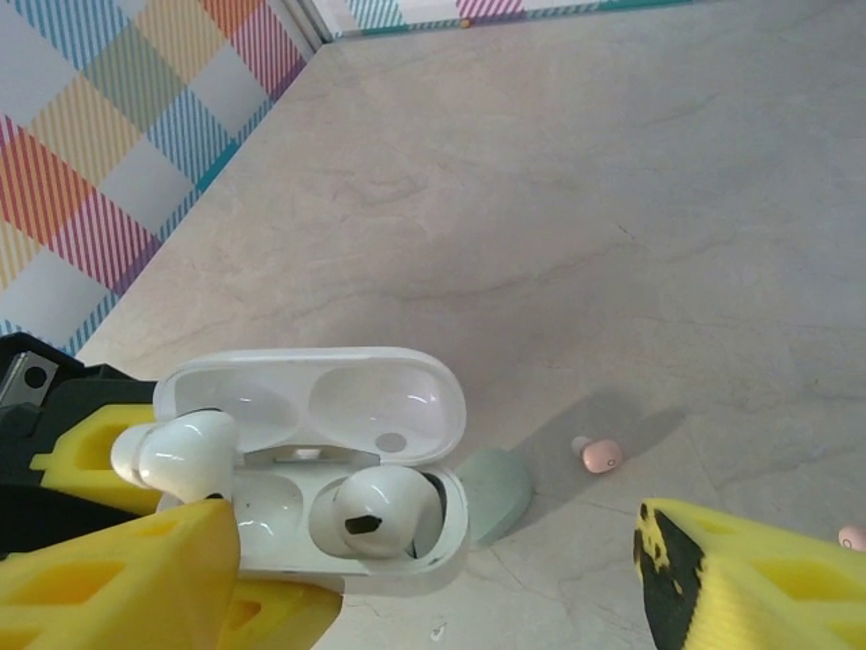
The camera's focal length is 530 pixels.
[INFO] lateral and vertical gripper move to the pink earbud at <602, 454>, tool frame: 0.09 m right; 0.12 m down.
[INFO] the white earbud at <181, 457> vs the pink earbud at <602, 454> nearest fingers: The white earbud.
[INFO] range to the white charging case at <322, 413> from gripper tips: 0.03 m.
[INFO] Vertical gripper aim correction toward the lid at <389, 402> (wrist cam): Up.
